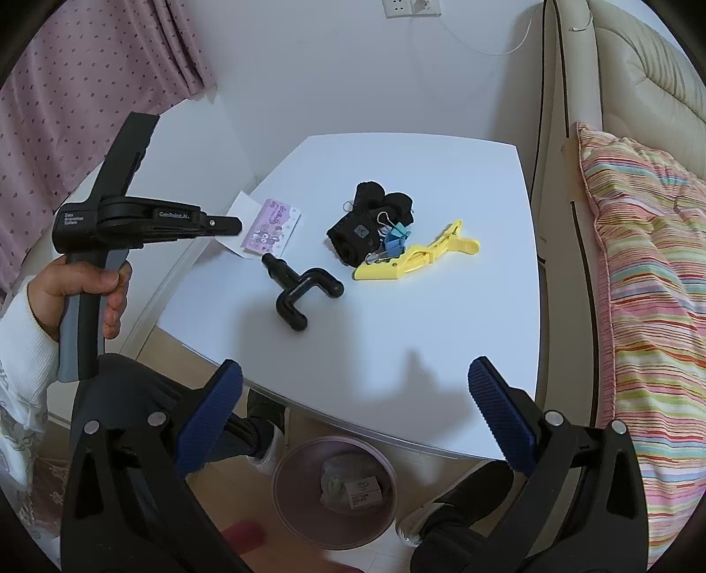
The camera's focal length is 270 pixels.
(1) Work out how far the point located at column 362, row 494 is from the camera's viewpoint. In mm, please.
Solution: I'd estimate 426 mm.
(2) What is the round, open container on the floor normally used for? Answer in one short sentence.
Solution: It is normally used for holding rubbish.
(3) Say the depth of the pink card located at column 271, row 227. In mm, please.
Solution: Close to 258 mm.
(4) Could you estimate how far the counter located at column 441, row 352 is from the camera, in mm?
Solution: Looks like 168 mm.
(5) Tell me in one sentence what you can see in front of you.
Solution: A white table holds a yellow clip-like tool, a black hooked object, a dark bundle with binder clips and a pinkish-purple packet, while a person beside it holds another gripper device.
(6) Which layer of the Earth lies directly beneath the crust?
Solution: The mantle
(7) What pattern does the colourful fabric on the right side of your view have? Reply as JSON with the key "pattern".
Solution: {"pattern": "stripes"}
